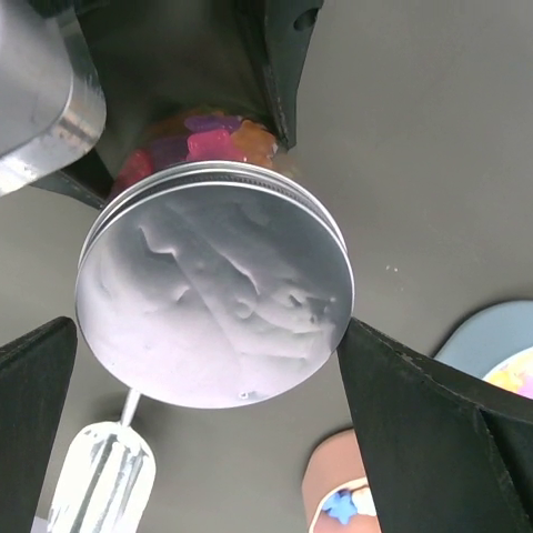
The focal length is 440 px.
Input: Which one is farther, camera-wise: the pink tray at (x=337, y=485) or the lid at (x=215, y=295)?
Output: Looks like the pink tray.
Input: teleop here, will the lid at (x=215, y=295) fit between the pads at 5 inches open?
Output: Yep
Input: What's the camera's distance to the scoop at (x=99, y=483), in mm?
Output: 285 millimetres from the camera.
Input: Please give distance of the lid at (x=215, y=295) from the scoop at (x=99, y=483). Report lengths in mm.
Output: Around 224 millimetres, point to point.
